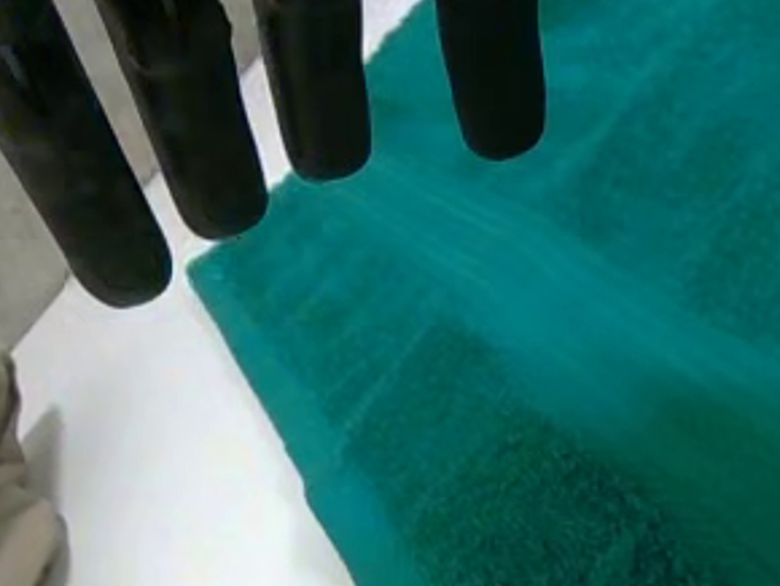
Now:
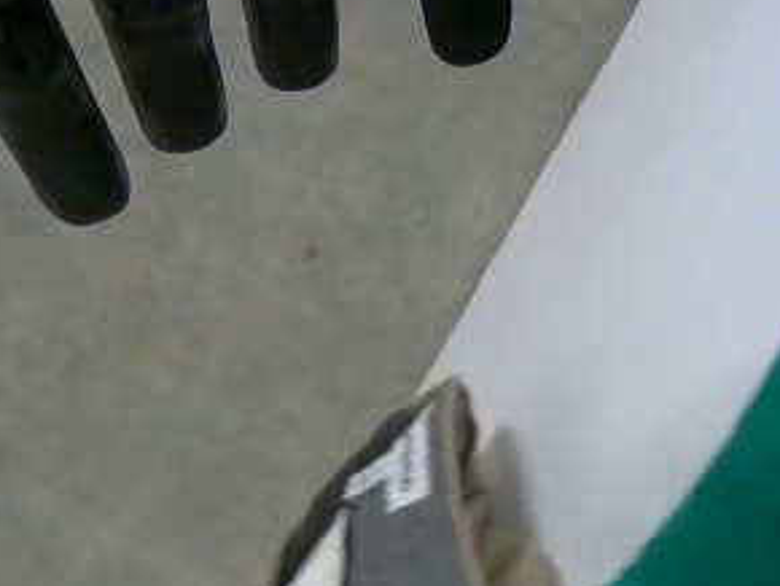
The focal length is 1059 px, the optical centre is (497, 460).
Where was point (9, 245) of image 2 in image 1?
out of view
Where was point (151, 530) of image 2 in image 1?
out of view
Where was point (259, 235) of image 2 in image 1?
out of view
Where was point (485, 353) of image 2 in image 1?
[57, 344]
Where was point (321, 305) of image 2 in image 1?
out of view
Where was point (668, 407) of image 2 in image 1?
[187, 392]
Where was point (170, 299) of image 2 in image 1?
out of view
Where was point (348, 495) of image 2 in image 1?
out of view
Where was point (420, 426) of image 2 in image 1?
out of view
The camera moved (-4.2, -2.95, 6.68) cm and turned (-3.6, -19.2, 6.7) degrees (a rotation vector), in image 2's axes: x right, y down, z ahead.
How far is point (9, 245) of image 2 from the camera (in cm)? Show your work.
Match in image 1: out of view, so can't triangulate
Depth by eye ≈ 59.3 cm
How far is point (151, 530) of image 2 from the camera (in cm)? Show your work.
Match in image 1: out of view, so can't triangulate
Depth by eye ≈ 65.4 cm
